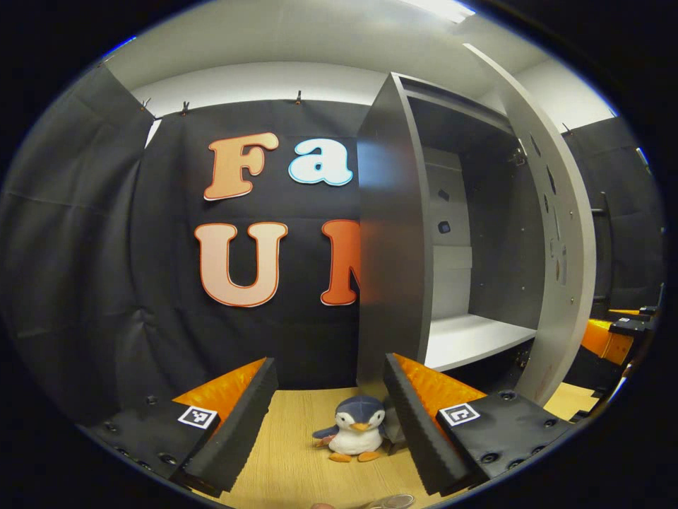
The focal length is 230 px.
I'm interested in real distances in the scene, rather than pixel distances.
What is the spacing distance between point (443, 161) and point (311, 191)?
48.0 cm

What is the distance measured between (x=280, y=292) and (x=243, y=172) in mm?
494

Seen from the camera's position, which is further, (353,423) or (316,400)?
(316,400)

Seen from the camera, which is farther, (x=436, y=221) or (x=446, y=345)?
(x=436, y=221)

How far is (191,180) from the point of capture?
657mm

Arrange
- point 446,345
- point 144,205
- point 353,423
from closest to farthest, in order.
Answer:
1. point 353,423
2. point 446,345
3. point 144,205

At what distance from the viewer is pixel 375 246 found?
1.618ft

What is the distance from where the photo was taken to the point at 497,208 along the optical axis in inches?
20.42

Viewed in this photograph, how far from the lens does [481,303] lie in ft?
1.89

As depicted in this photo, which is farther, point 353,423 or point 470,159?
point 470,159

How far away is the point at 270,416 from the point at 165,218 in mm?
839

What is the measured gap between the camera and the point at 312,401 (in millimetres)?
592

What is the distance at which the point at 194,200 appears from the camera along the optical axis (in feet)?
2.16

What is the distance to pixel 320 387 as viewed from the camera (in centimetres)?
67.6

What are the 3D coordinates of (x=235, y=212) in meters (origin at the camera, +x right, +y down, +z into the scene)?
(-0.345, -0.161, 0.680)

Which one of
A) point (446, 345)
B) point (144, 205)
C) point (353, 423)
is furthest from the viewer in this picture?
point (144, 205)

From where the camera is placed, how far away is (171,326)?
0.59 meters

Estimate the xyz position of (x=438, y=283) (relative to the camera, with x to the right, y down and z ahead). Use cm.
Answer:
(29.7, 9.7, 61.0)

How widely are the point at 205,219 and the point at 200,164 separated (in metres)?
0.26

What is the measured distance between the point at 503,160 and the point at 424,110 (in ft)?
0.96

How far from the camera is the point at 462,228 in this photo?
64.5cm

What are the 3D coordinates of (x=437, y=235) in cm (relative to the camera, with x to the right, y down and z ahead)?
(29.7, -6.4, 62.5)

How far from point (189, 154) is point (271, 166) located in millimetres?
369
